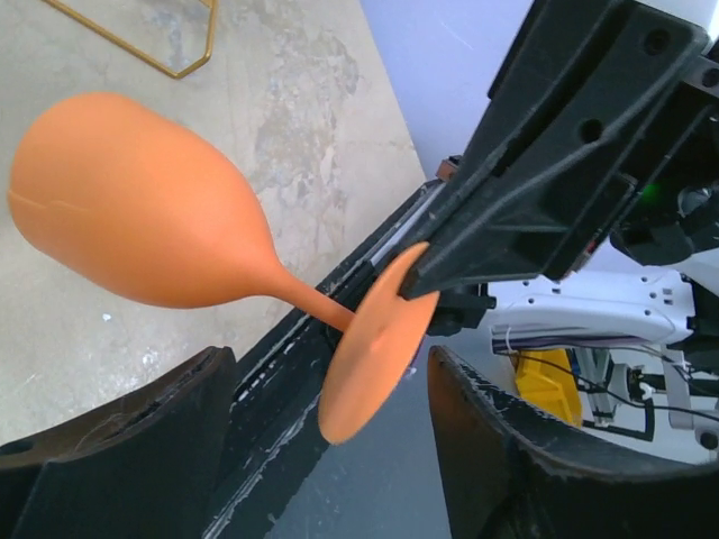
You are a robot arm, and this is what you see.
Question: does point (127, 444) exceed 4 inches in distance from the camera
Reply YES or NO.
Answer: NO

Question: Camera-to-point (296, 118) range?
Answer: 20.9 inches

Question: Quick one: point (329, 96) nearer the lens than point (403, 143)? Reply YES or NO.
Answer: YES

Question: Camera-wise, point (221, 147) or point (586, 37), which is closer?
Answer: Point (586, 37)

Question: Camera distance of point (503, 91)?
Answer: 6.7 inches

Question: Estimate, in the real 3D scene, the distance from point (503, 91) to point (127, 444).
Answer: 6.2 inches

